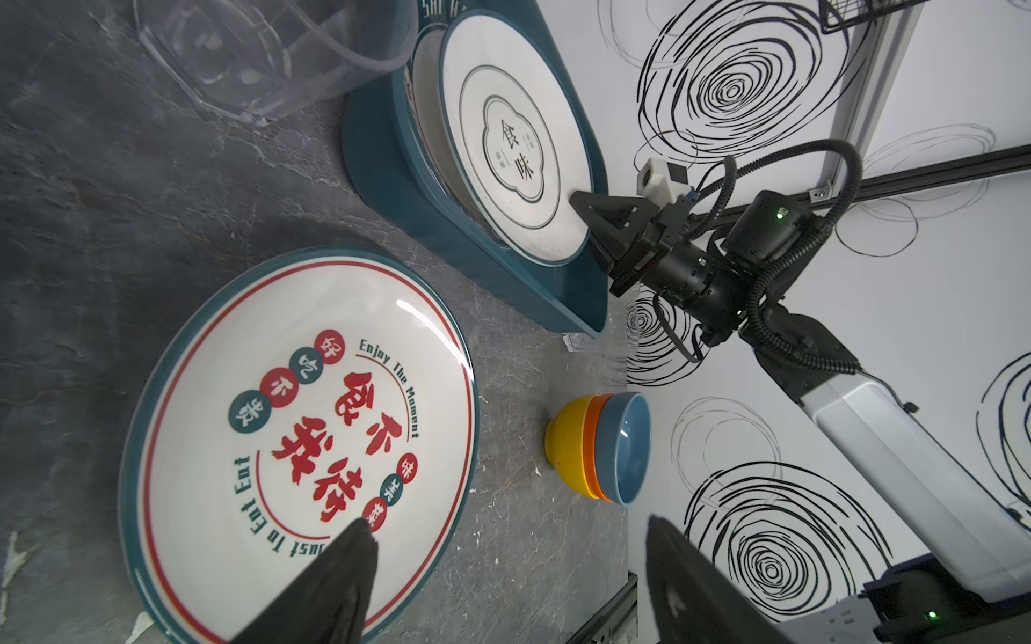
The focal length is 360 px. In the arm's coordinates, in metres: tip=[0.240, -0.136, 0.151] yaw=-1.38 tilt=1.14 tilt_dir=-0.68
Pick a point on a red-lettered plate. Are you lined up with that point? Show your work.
Red-lettered plate: pixel (301, 435)
Where the gripper would land if lowered vertically: (249, 474)
Offset right in the image ≈ 0.022 m
Offset up in the image ≈ 0.013 m
Image right, in the arm's axes = (cos(yaw), sin(yaw)) = (cos(-1.38), sin(-1.38)) = (0.190, -0.982)
Image up, in the arm's axes = (-sin(yaw), cos(yaw)) = (0.982, 0.190)
Move = offset right · image right + offset up · image up = 0.022 · (0.190, -0.982) + 0.013 · (0.982, 0.190) = (0.017, -0.019) m
Target = tip + move = (0.240, -0.136) + (0.017, -0.019) = (0.257, -0.155) m
Length of the move = √(0.017² + (-0.019)²) = 0.025 m
Lined up (within 0.02 m)? 0.025 ≥ 0.02, so no
